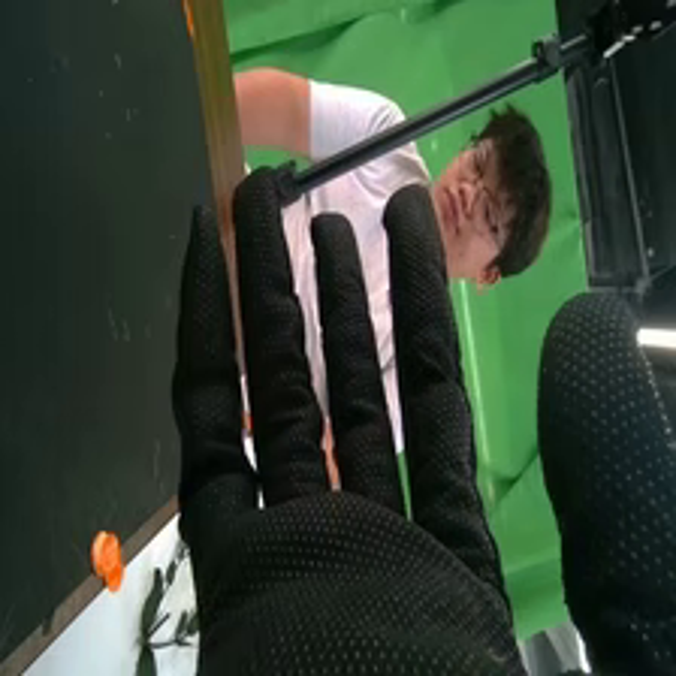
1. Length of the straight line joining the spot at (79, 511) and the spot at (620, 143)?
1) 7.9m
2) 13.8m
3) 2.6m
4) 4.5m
3
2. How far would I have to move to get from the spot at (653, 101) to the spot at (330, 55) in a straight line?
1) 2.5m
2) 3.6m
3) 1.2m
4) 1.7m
4
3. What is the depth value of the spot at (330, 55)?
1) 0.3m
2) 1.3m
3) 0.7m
2
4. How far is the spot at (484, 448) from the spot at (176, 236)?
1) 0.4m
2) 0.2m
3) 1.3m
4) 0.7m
3
